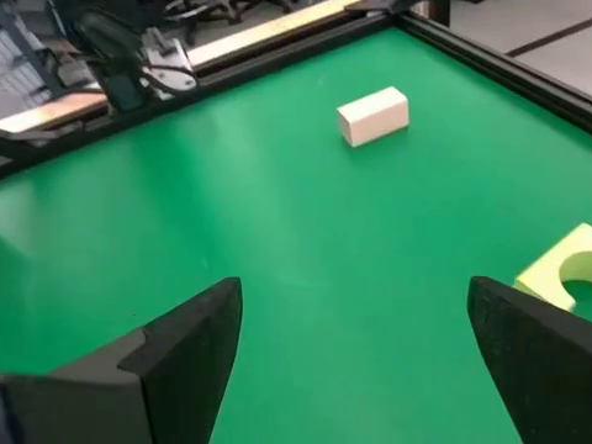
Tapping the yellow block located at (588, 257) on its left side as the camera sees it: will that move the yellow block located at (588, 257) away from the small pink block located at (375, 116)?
yes
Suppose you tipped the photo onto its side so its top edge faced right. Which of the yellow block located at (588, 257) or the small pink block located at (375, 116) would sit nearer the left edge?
the yellow block
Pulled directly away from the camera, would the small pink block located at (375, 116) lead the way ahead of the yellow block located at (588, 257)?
yes
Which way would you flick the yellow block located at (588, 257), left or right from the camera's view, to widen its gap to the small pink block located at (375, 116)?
right
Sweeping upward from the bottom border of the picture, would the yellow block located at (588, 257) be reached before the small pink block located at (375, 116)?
yes
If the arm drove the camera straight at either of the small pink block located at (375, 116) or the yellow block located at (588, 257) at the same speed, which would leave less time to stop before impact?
the yellow block
